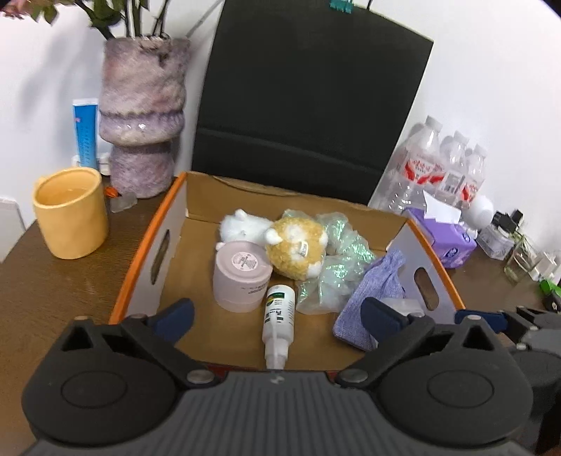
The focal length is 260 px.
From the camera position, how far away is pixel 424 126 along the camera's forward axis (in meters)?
0.378

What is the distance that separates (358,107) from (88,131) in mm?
384

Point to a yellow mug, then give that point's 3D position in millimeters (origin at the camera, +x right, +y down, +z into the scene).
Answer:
(70, 210), at (-218, -26, 211)

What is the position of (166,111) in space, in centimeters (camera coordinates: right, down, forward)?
(-14.6, -16.2, 29.3)

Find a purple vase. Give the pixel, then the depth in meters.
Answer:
(140, 116), 0.274 meters

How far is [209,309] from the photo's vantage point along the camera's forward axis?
0.251 meters

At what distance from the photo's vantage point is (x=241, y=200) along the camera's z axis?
0.334 meters

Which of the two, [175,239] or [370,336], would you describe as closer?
[370,336]

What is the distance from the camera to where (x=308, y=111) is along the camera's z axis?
0.284 meters

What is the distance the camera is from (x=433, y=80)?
34.6 cm

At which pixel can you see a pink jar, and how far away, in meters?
(242, 277), 0.229 meters

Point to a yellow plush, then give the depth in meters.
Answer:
(295, 246), 0.220 meters

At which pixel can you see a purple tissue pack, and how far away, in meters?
(445,235), 0.369 meters

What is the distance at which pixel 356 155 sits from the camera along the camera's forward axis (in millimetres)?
318

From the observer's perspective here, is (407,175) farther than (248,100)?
Yes

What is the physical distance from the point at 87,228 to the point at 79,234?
1.2 centimetres

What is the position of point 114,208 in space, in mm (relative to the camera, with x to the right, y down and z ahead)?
(-236, -39, 324)

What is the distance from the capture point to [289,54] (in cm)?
24.2

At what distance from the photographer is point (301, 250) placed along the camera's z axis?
0.218 m

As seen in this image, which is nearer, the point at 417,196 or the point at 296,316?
the point at 296,316

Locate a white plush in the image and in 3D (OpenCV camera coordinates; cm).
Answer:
(245,225), at (-3.5, -1.2, 28.3)

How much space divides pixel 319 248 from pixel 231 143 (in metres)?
0.172

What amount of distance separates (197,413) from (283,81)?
30.5 centimetres
